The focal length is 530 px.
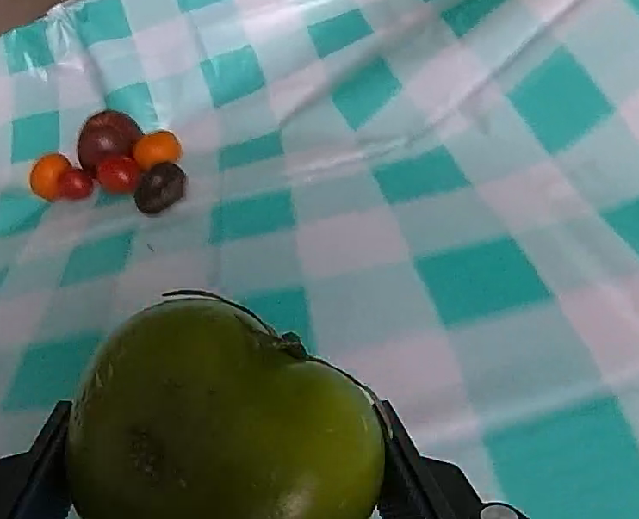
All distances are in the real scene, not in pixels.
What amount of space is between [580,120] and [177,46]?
0.38m

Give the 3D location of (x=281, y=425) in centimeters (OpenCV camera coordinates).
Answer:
(-0.6, 2.8, 8.6)

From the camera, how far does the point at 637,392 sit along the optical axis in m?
0.18

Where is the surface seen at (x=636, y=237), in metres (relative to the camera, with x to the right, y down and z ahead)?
(0.170, -0.013, 0.247)

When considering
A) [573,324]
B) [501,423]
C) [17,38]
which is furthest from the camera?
[17,38]

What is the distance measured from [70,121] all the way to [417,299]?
42.2cm

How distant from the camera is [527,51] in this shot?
322mm

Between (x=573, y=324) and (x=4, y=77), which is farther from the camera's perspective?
(x=4, y=77)

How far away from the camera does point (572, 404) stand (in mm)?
182

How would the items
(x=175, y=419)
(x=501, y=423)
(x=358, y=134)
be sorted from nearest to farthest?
(x=175, y=419) < (x=501, y=423) < (x=358, y=134)

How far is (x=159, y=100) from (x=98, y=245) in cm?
19.8

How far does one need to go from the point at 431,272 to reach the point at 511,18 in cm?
20.1

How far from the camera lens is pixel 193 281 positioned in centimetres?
29.7

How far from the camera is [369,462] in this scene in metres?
0.09

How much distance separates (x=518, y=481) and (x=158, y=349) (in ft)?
0.44

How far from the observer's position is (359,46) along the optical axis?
1.483ft

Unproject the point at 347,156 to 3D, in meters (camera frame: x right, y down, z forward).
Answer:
(0.022, -0.075, 0.384)

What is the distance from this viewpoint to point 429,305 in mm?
243

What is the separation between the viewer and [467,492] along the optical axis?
0.09m

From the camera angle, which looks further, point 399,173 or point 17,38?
point 17,38

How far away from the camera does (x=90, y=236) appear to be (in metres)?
0.38

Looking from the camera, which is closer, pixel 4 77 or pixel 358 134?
pixel 358 134
